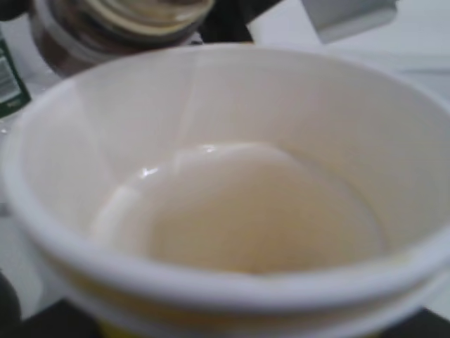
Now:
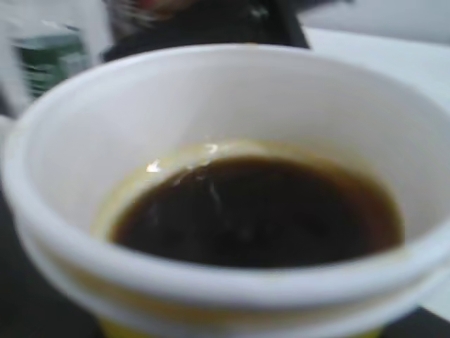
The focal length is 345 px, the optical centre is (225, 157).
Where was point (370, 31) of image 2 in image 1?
out of view
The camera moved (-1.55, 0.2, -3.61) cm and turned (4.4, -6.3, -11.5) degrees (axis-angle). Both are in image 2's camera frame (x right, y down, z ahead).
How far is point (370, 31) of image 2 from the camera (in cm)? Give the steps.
Match in image 1: out of view, so can't triangulate
Depth by eye ≈ 69.0 cm
